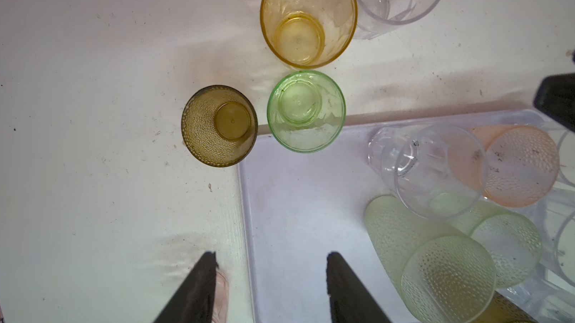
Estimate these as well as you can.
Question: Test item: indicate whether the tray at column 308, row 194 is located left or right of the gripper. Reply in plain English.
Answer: To bring the tool in line with the tray, nudge it right.

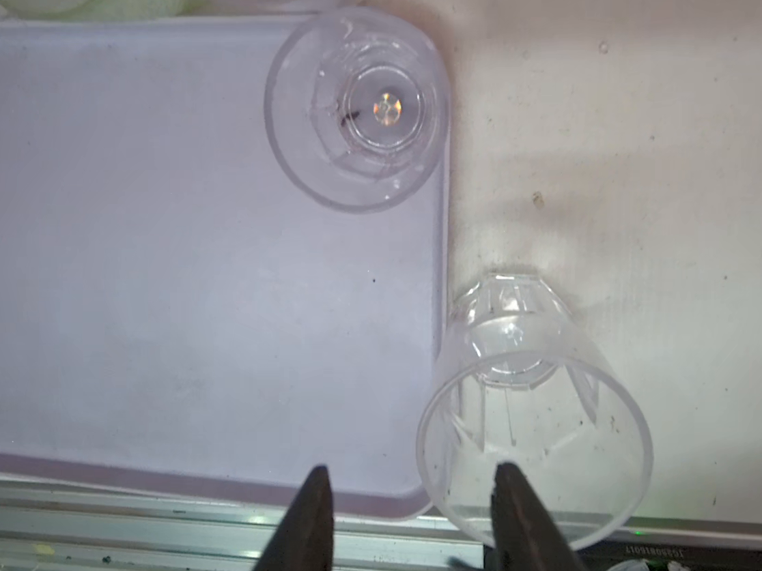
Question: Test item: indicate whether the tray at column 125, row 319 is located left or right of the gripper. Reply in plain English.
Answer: To bring the tool in line with the tray, nudge it left.

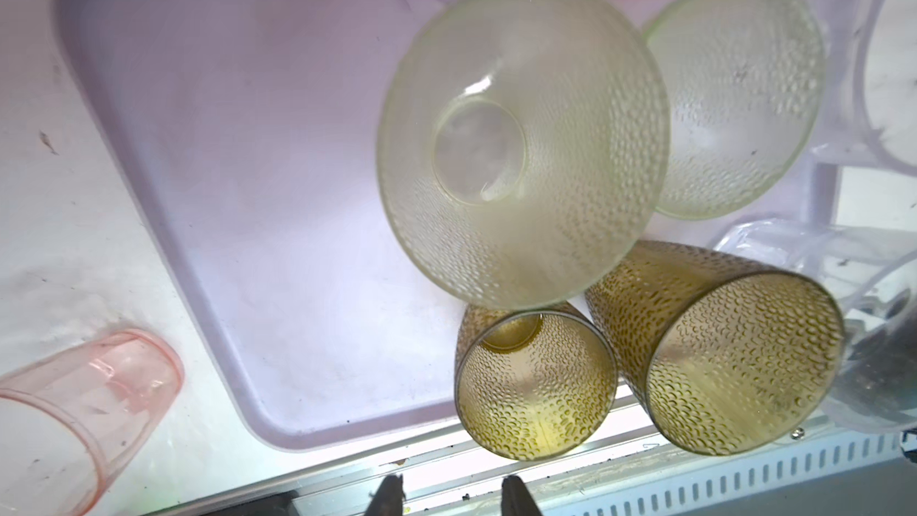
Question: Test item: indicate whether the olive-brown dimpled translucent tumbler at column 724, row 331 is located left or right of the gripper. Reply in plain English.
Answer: To bring the tool in line with the olive-brown dimpled translucent tumbler at column 724, row 331, nudge it right.

